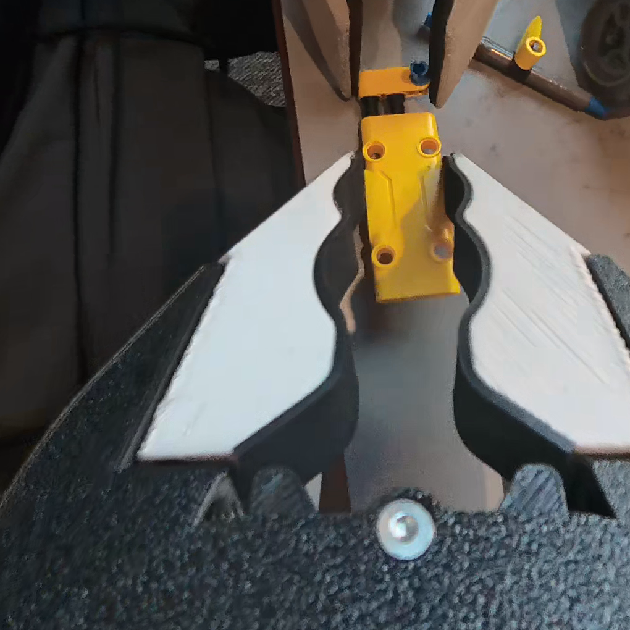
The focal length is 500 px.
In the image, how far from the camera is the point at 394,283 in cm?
13.7

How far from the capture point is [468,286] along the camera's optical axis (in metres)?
0.105

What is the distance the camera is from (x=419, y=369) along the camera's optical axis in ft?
0.500

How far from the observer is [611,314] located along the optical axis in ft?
0.253

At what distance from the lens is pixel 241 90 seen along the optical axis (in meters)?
0.294

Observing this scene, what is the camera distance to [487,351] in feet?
0.248

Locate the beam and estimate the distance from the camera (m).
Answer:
(384, 81), 0.141 m

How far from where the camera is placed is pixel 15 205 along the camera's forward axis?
0.768 feet

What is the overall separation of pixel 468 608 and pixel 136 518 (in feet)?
0.123

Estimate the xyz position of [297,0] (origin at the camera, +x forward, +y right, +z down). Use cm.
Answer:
(14.8, -0.6, -10.2)

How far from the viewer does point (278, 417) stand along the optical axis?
0.073 metres

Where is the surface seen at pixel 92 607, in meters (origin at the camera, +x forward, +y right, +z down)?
(0.057, -0.019, 0.025)

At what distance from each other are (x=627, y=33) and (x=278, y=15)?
0.114 meters

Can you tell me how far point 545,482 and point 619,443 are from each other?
12 mm
